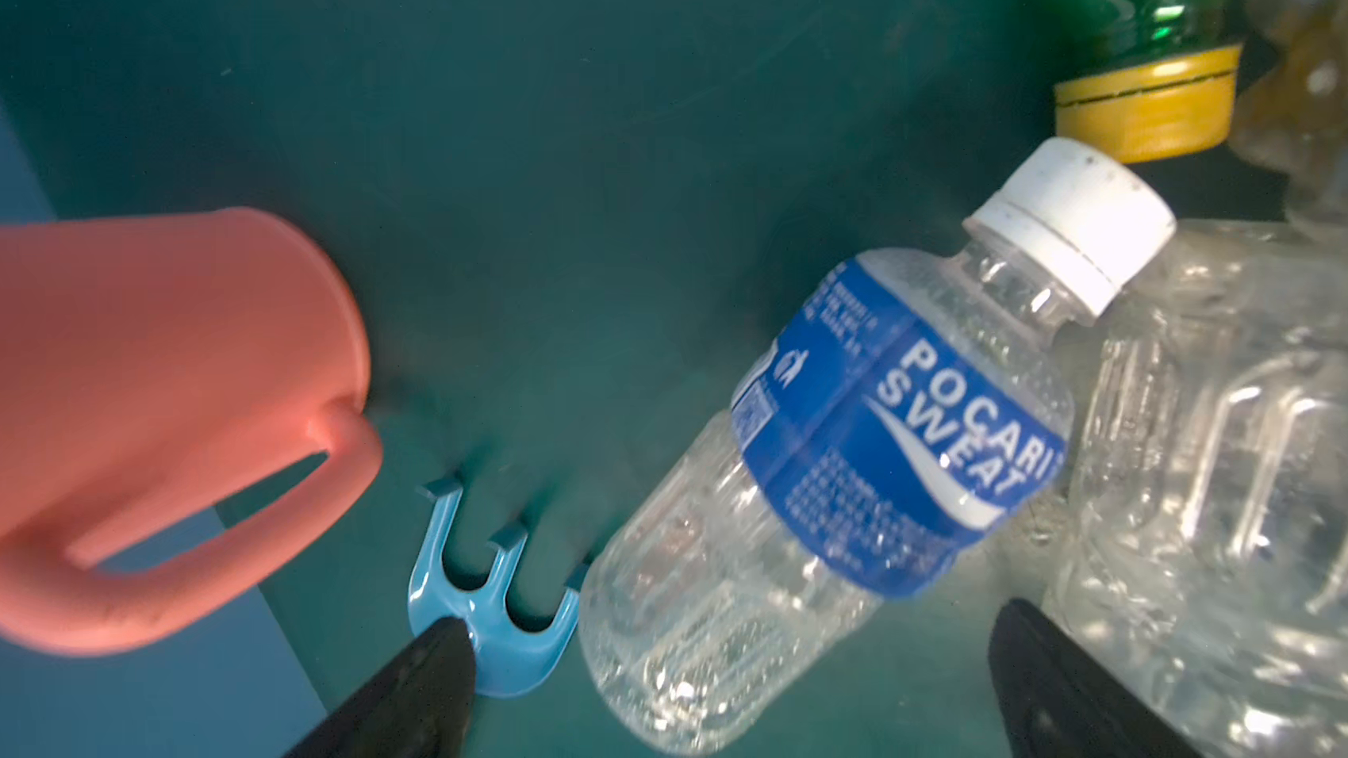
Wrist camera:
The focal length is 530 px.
How far away does the white-capped bottle at [892, 429] sit from the point where this was shot?
Answer: about 100 mm
What's the end-to-end length of the white-capped bottle at [892, 429]?
Answer: about 158 mm
Could you estimate how far the white cap at [1073, 208] is from the camera?
Answer: about 101 mm
